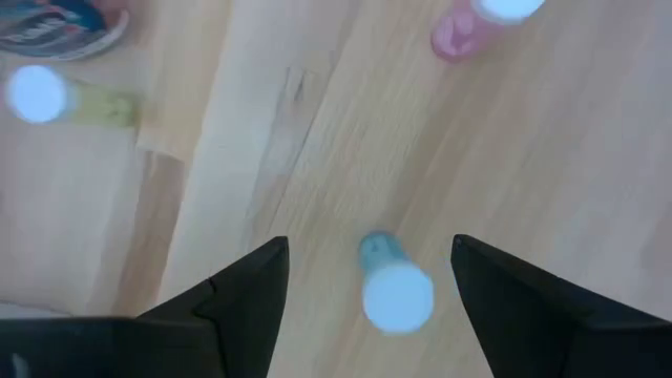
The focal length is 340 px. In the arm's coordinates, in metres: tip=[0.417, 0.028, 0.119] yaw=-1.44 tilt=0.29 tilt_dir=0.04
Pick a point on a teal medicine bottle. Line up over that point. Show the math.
Teal medicine bottle: at (394, 292)
Spot straight below the gripper: (355, 219)
Gap right in the image ≈ 0.011 m
Gap up in the image ≈ -0.019 m
Image right, in the arm's axes = (cos(yaw), sin(yaw)) = (cos(-1.44), sin(-1.44)) = (0.130, -0.991)
Image up, in the arm's axes = (-sin(yaw), cos(yaw)) = (0.991, 0.130)
Move = gap right × image right + gap up × image up = 0.011 × (0.130, -0.991) + (-0.019) × (0.991, 0.130) = (-0.017, -0.013) m
Goal = tip + move = (0.417, 0.028) + (-0.017, -0.013) = (0.400, 0.015) m
Distance to move = √((-0.017)² + (-0.013)²) = 0.021 m
Lined up to begin with (within 0.02 m)? 0.021 ≥ 0.02, so no
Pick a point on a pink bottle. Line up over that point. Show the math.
Pink bottle: at (462, 30)
Spot straight below the gripper: (355, 219)
Gap right in the image ≈ 0.053 m
Gap up in the image ≈ 0.096 m
Image right, in the arm's axes = (cos(yaw), sin(yaw)) = (cos(-1.44), sin(-1.44)) = (0.130, -0.991)
Image up, in the arm's axes = (-sin(yaw), cos(yaw)) = (0.991, 0.130)
Move = gap right × image right + gap up × image up = 0.053 × (0.130, -0.991) + 0.096 × (0.991, 0.130) = (0.102, -0.040) m
Goal = tip + move = (0.417, 0.028) + (0.102, -0.040) = (0.519, -0.012) m
Distance to move = √(0.102² + (-0.040)²) = 0.110 m
Lined up to begin with (within 0.02 m)? 0.110 ≥ 0.02, so no
